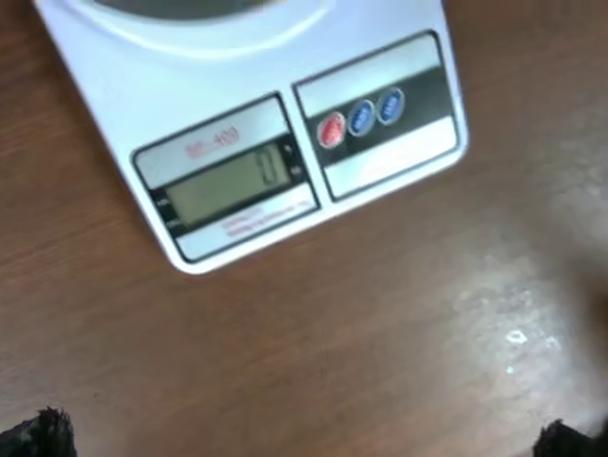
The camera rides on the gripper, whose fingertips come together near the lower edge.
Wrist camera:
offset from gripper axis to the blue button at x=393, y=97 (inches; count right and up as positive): [1, 2]
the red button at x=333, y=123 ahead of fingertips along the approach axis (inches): 6
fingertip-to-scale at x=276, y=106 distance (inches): 6
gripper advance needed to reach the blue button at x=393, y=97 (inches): 6
